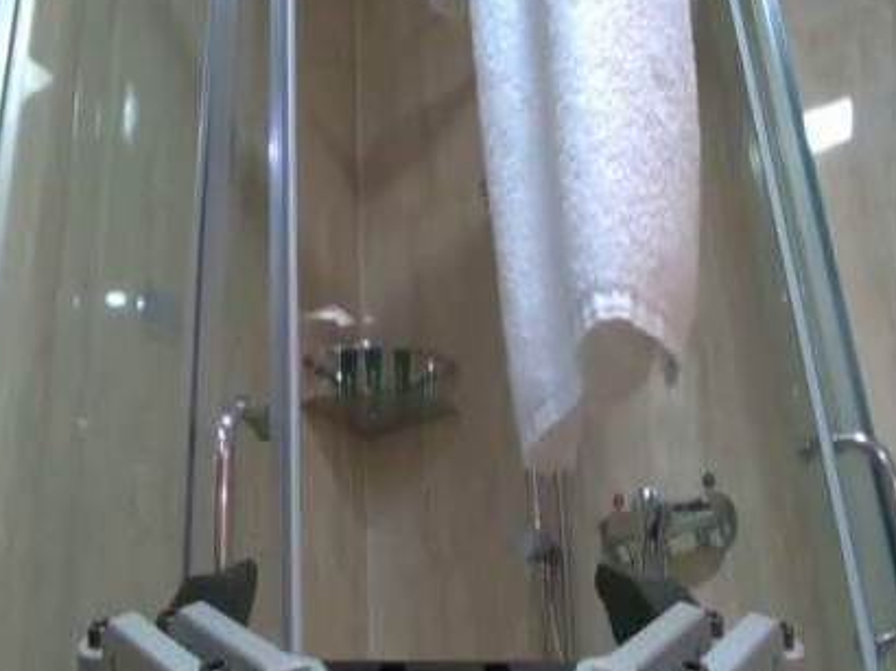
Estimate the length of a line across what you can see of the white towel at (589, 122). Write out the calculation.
True size ≈ 14.6 cm
Opposite edges: (484, 143), (696, 101)
Size in the image = √((696 - 484)² + (143 - 101)²) = 216 px
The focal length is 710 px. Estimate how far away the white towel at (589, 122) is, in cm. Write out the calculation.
Depth = focal length × true size / size in the image = 710 × 14.6 / 216 = 48.0 cm
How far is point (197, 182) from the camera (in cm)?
60.4
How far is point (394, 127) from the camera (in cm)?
166.0
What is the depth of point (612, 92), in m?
0.41
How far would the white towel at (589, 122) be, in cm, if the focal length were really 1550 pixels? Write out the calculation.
Depth = focal length × true size / size in the image = 1550 × 14.6 / 216 = 104.8 cm
